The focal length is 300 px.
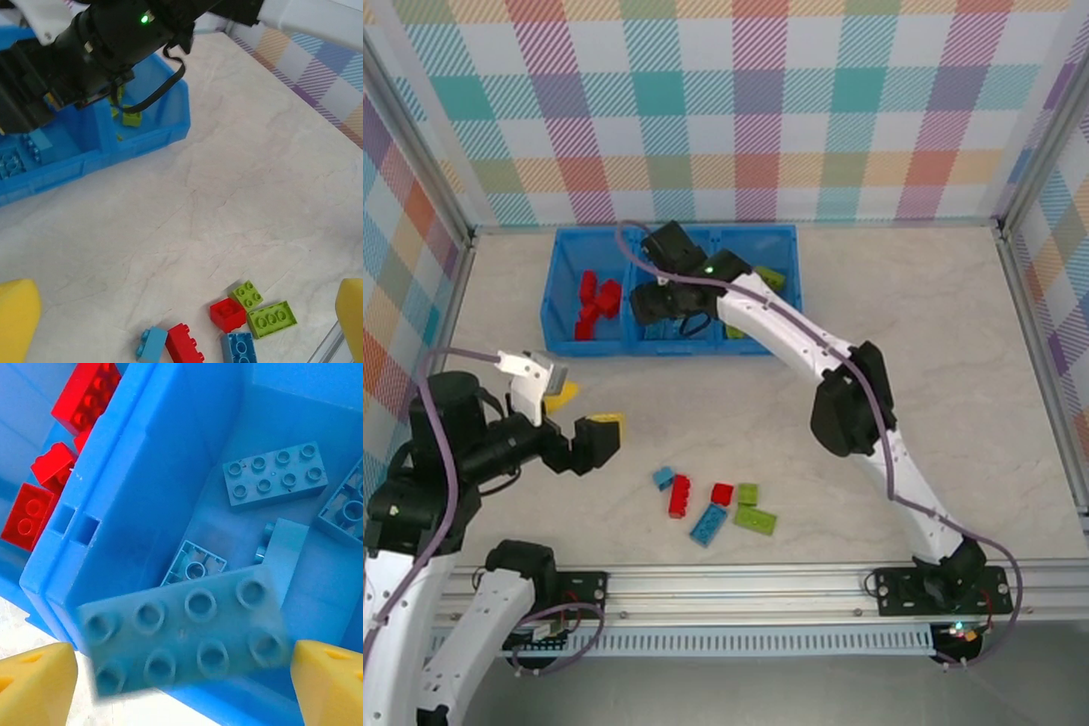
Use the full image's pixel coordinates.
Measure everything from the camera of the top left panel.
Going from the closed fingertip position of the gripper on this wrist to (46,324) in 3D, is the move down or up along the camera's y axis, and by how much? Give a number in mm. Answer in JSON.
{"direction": "down", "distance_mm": 119}

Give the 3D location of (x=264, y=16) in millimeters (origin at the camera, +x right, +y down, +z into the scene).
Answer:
(57, -113, 201)

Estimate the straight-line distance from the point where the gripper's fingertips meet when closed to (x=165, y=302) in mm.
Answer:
300

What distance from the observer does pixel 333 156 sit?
668mm

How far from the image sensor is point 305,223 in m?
0.516

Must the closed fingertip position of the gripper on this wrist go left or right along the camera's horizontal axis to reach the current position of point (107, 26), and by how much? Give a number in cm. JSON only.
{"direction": "left", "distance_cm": 5.7}

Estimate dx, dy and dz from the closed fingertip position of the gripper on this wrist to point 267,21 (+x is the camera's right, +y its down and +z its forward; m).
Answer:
(0.058, -0.147, 0.112)

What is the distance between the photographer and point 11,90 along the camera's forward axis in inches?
9.94

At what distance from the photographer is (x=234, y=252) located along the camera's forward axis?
441 millimetres

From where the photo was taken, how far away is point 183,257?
41.2 centimetres

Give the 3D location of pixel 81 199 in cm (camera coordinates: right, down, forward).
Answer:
(-14.1, 2.6, 42.3)

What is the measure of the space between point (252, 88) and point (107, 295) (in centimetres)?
60.9

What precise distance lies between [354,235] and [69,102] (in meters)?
0.524

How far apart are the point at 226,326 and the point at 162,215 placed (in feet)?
0.580

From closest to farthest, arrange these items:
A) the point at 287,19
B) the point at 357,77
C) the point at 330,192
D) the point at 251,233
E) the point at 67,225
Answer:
1. the point at 287,19
2. the point at 67,225
3. the point at 251,233
4. the point at 330,192
5. the point at 357,77

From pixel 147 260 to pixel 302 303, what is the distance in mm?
231

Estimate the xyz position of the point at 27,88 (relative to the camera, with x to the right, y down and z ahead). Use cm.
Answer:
(-13.0, -7.8, 25.1)

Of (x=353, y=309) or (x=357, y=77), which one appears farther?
(x=357, y=77)

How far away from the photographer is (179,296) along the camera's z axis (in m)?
0.378

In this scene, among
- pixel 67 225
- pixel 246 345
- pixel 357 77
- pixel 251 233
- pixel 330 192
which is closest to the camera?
pixel 246 345

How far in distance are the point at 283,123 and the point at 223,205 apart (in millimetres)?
318

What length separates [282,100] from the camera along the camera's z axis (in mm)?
757

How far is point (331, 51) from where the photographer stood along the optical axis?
766 mm

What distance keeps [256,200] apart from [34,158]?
1.190 ft

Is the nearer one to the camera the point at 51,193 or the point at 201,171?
the point at 51,193

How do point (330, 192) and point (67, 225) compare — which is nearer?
point (67, 225)

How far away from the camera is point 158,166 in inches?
19.77
